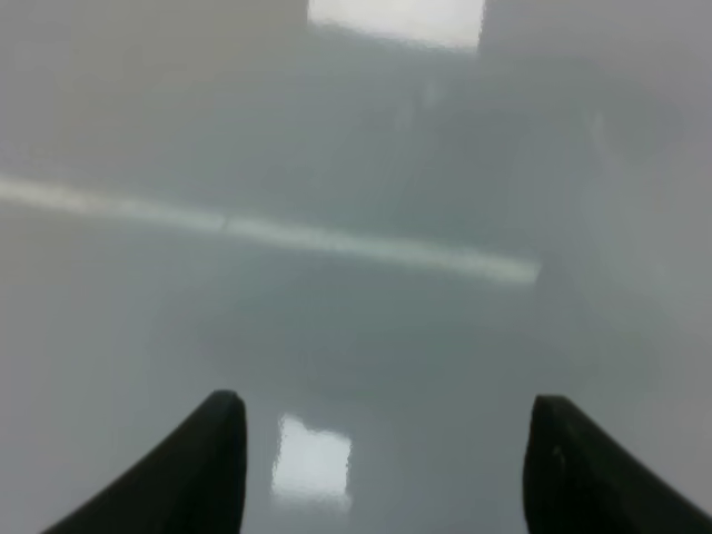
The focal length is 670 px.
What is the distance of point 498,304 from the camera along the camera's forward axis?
253 mm

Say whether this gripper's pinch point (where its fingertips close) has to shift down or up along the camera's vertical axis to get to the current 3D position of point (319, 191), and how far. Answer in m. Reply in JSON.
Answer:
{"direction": "up", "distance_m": 0.060}

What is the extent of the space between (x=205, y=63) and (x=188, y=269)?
3.01 inches

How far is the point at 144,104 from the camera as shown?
0.827 ft

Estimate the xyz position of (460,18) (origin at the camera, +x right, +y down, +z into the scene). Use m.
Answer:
(0.035, -0.091, 0.245)

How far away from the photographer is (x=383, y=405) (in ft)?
0.842

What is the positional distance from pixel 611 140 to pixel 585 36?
1.52 inches

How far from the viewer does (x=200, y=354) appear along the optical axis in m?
0.258

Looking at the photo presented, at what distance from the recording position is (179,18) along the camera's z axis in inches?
9.86

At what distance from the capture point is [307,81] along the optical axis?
24.9 cm

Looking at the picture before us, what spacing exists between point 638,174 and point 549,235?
3.9 centimetres

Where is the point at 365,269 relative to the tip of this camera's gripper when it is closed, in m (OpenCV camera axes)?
(-0.002, -0.031, 0.130)

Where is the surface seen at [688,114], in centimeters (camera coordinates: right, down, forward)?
(11.8, -5.7, 24.8)

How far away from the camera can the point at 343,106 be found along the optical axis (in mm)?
250

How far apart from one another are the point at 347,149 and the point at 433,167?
32mm

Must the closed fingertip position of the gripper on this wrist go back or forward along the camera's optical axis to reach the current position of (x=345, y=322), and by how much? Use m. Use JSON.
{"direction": "forward", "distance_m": 0.131}

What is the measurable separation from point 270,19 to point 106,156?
0.261 ft

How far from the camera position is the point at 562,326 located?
0.830 ft

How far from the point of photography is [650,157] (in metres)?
0.248

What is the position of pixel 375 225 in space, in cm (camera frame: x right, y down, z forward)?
(0.5, -1.7, 25.3)

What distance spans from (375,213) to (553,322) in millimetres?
78

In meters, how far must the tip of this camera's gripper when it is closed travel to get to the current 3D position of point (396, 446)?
0.140
